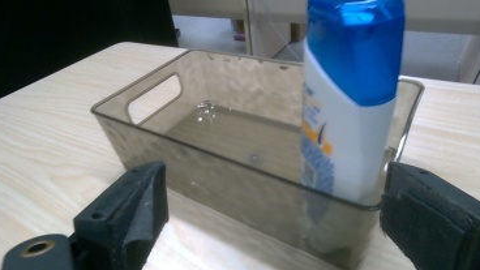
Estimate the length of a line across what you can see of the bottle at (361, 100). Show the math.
Physical size ≈ 4.3 cm
Endpoints: (304, 97), (394, 103)
Size in pixels = √((394 - 304)² + (103 - 97)²) = 90 px
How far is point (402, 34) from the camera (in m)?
0.114
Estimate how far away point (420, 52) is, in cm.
187.4
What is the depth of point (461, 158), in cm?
27.5
